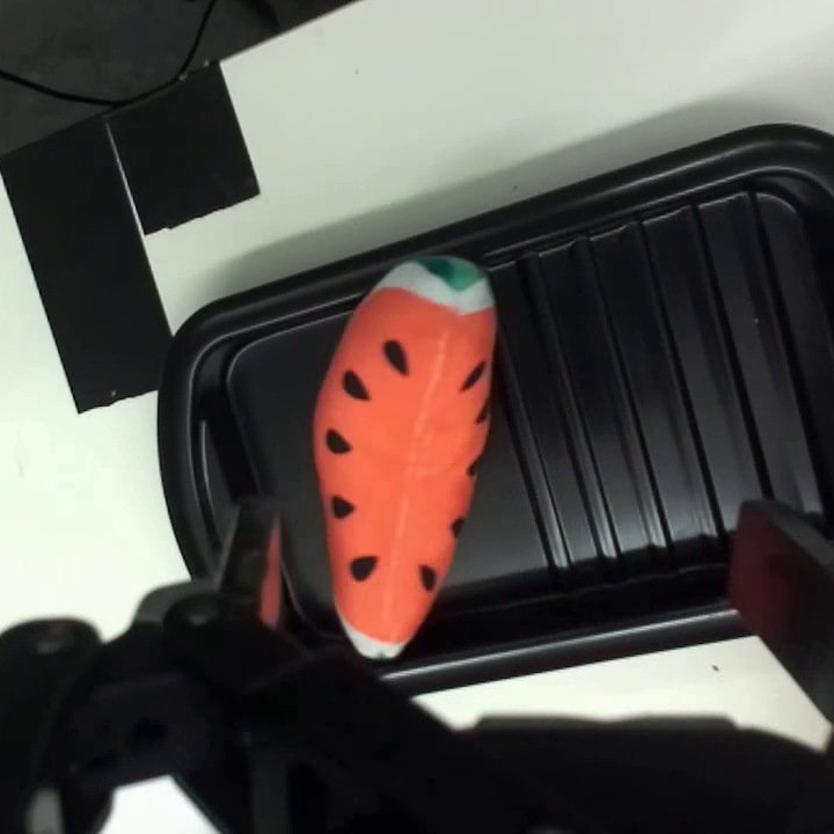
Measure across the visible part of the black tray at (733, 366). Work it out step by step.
Actual size: about 15.4 cm
Opposite edges: (504, 208), (633, 652)
Size in the image = sqrt((633 - 504)^2 + (652 - 208)^2) = 462 px
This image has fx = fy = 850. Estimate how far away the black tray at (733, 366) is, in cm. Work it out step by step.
Depth = focal length * actual size / size in the image = 850 * 15.4 / 462 = 28.3 cm
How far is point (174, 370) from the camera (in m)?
0.307
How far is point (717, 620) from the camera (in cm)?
27.8
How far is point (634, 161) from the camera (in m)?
0.287
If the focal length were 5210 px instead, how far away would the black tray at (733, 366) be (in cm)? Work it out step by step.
Depth = focal length * actual size / size in the image = 5210 * 15.4 / 462 = 173.7 cm
